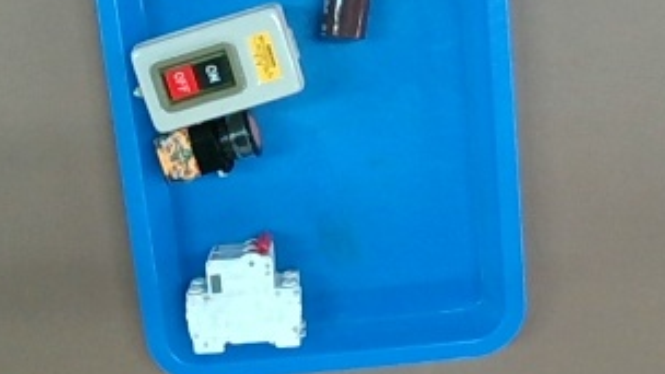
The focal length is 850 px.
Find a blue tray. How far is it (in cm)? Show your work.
Location: (381, 184)
Endpoints: (117, 145), (513, 104)
Size in pixels = √((513 − 117)² + (145 − 104)²) = 398 px
Physical size ≈ 26.2 cm
Depth = focal length × physical size / size in pixels = 850 × 26.2 / 398 = 56.0 cm
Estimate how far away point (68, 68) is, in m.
0.583
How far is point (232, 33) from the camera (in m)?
0.526
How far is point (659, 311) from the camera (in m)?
0.614
